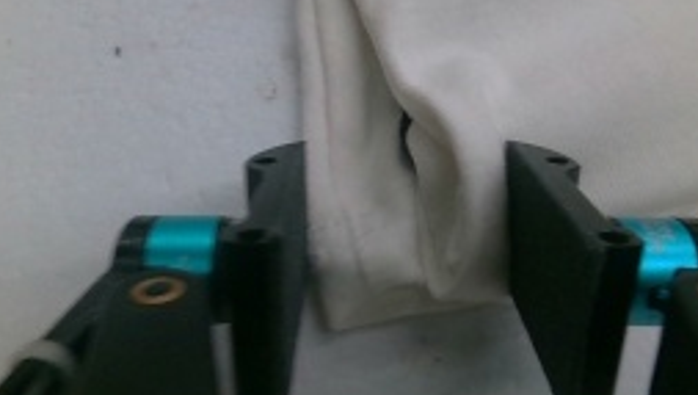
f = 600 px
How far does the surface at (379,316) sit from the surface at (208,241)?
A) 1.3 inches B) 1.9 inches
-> A
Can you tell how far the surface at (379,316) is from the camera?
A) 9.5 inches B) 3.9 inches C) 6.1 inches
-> B
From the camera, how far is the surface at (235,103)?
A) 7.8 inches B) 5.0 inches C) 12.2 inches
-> B
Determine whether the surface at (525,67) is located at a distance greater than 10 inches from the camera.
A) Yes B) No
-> B
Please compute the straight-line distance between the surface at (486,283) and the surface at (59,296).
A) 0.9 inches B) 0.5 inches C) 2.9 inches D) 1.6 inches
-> C
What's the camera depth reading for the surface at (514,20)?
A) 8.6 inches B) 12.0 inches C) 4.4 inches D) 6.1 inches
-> C
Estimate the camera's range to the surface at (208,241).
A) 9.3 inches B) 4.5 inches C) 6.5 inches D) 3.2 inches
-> D
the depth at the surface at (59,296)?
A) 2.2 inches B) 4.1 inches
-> B
